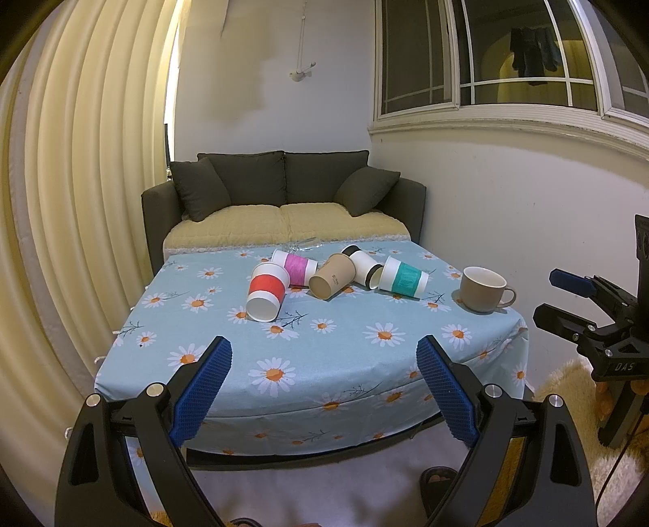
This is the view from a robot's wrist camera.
Looking at this photo, what's the depth of the spot at (322, 386) in cm?
=> 30 cm
I'd like to know the distance between the spot at (355, 94) and the spot at (311, 136). Answer in cm.
=> 46 cm
Distance from camera: which is greater, the spot at (246, 81) or the spot at (355, 94)?
=> The spot at (355, 94)
Could you check if the spot at (503, 164) is closer to the camera than 50 cm? (Y/N)
=> N
Judge whether the spot at (311, 136) lies more than 350 cm away from the camera. (Y/N)
=> N
Please report the distance between the lens and the spot at (428, 287). Answer in cm.
=> 54 cm
